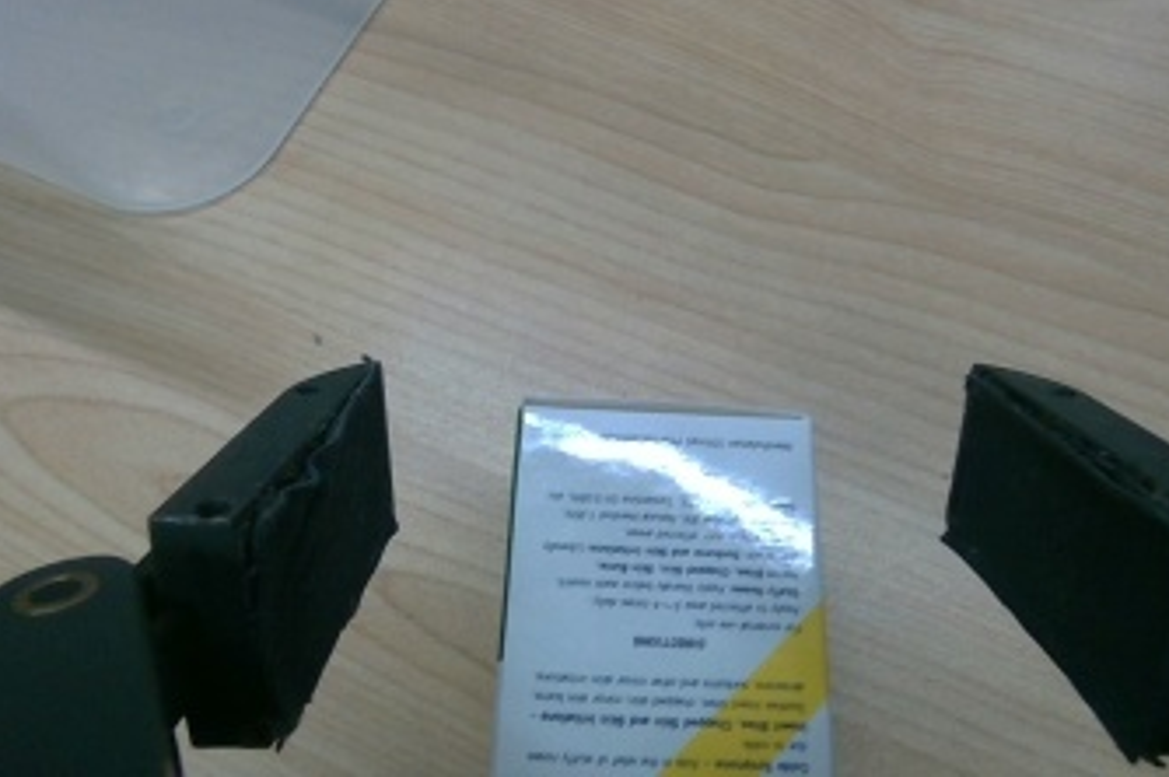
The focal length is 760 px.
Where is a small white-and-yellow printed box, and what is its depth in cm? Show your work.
Position in the image: (659, 596)
Endpoints: (505, 587), (820, 587)
Size in the image = 820 - 505 = 315 px
Real size ≈ 4.4 cm
Distance from the camera = focal length × real size / size in the image = 760 × 4.4 / 315 = 10.6 cm
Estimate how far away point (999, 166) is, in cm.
19.1
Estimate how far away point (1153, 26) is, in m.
0.211
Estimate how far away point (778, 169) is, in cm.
18.8
